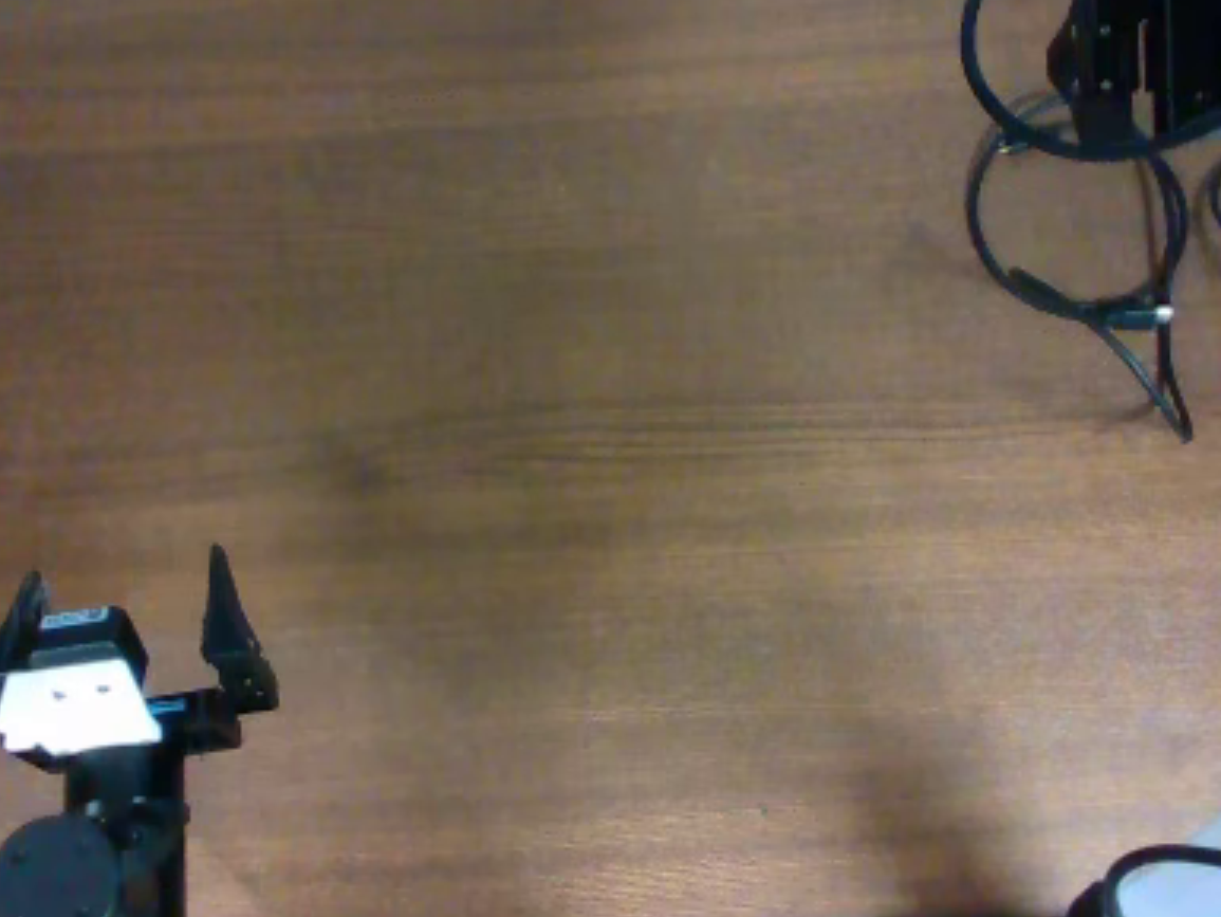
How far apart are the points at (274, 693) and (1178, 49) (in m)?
0.516
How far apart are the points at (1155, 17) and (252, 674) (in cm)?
50.1
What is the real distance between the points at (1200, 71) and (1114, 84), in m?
0.031
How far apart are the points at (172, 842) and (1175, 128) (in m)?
0.540
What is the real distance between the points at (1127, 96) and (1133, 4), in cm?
3.4
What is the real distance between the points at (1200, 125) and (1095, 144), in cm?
4.0
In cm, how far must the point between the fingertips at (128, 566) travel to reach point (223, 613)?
7.8
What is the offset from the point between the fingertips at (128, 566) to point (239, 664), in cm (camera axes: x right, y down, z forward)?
7.0, 4.5, -5.0
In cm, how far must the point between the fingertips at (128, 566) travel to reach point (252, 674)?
10.2
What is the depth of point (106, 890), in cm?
59.7
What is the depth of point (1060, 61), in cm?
62.3
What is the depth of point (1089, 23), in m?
0.557
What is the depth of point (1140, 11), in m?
0.558
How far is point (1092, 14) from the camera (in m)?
0.556
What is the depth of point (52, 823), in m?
0.611
